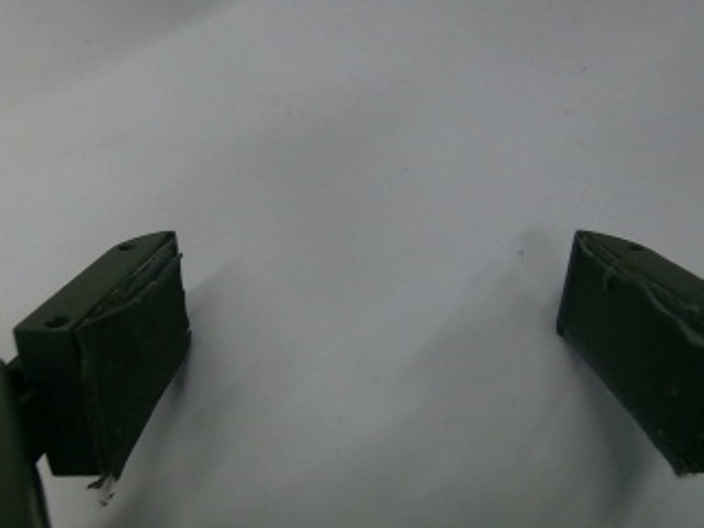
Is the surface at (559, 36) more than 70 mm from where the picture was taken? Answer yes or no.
Yes

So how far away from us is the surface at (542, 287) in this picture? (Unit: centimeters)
Roughly 10.8 cm

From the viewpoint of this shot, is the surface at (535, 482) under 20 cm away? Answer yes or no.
Yes

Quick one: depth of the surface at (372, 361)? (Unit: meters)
Roughly 0.100 m

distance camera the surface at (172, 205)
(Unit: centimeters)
Roughly 11.5 cm

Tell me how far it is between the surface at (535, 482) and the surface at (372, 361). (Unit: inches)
Roughly 1.5 in

